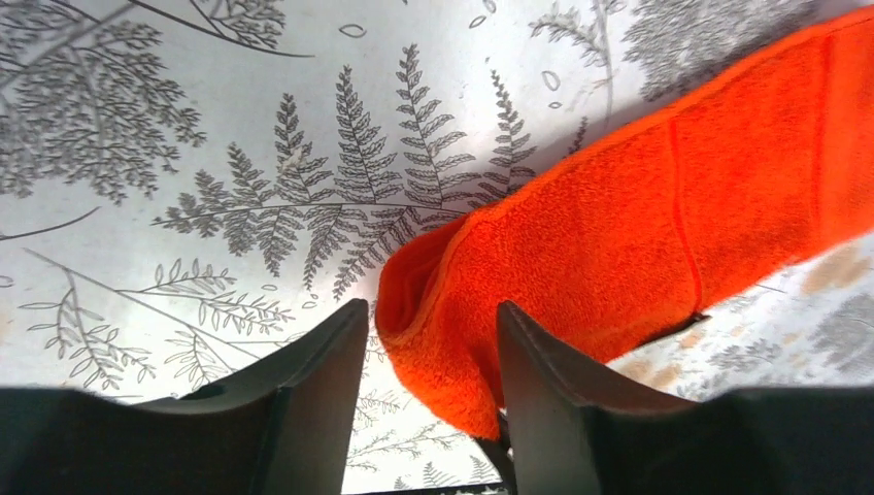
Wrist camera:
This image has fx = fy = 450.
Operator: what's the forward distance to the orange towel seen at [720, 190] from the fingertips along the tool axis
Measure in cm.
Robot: The orange towel seen at [720, 190]: 6.1 cm.
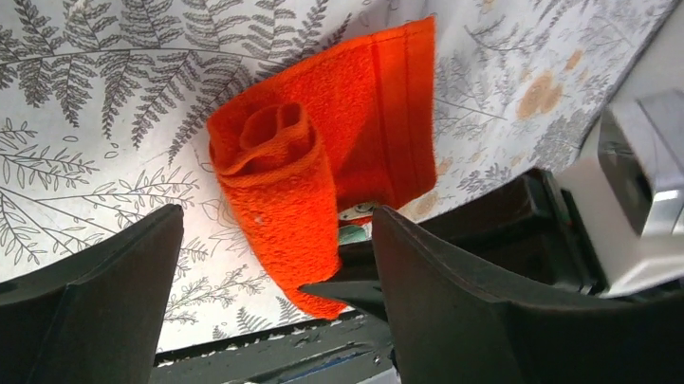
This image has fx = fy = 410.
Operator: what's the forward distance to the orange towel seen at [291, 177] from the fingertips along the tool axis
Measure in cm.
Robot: The orange towel seen at [291, 177]: 1.8 cm.
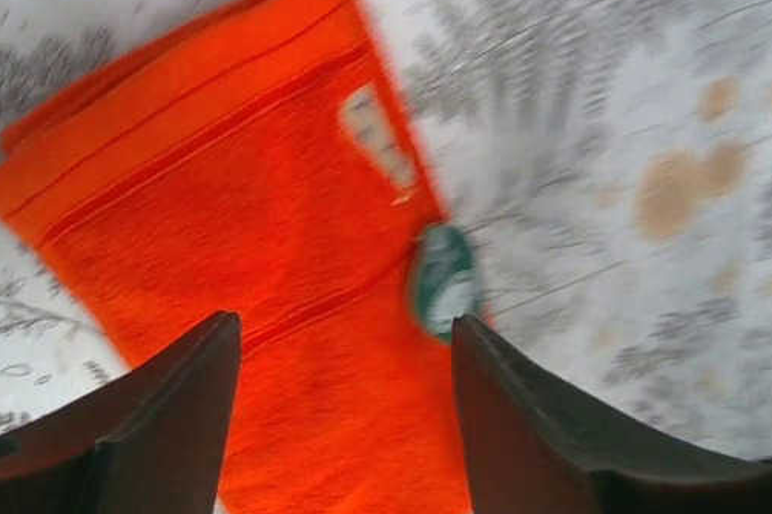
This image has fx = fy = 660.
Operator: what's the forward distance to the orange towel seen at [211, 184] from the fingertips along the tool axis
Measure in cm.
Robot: The orange towel seen at [211, 184]: 7.5 cm.
